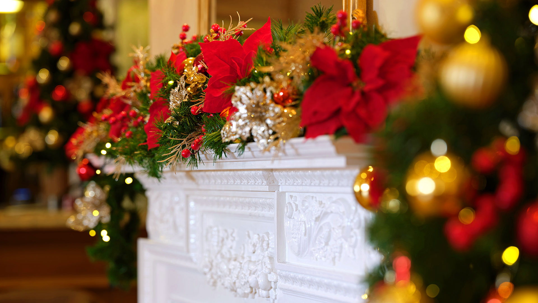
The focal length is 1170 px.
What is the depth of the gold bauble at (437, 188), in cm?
189.1
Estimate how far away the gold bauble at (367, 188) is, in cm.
208.4
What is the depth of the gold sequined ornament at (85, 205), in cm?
314.8
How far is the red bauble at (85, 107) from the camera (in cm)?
617.1
